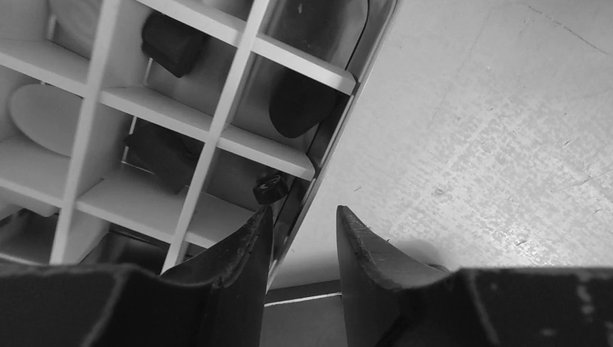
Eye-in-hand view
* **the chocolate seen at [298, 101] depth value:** 14.4 cm
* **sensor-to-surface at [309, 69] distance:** 11.9 cm
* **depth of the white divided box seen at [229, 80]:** 11.9 cm
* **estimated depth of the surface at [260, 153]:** 13.2 cm
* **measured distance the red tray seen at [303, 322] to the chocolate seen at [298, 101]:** 15.0 cm
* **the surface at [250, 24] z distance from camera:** 11.1 cm
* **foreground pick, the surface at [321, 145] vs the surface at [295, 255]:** The surface at [321, 145]
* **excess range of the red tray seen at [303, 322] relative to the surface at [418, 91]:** 3.7 cm
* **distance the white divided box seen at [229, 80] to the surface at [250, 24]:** 2.2 cm
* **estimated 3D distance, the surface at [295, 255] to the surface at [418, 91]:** 12.7 cm
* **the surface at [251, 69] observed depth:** 16.2 cm
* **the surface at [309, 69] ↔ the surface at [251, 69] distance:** 5.5 cm
